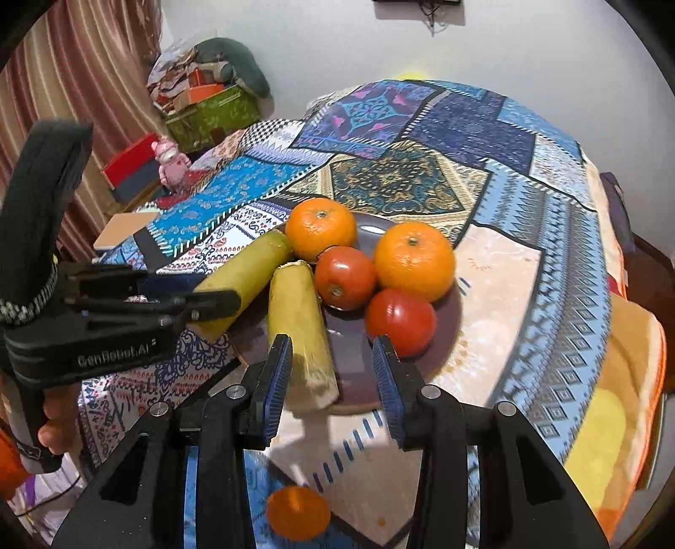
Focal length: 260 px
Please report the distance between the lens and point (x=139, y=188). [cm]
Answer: 77.7
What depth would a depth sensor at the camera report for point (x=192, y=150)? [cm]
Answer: 130.1
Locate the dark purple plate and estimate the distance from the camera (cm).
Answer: (x=447, y=330), 18.0 cm
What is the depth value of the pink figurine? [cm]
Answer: 76.7
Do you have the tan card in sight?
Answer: yes
